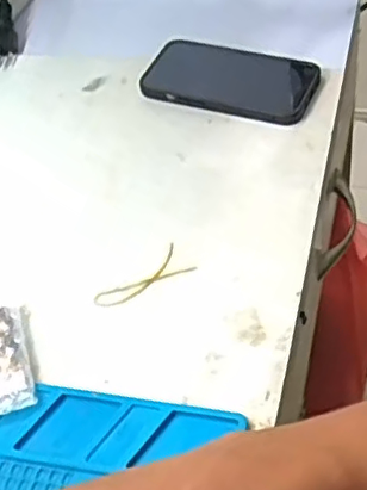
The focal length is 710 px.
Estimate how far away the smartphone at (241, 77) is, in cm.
62.6
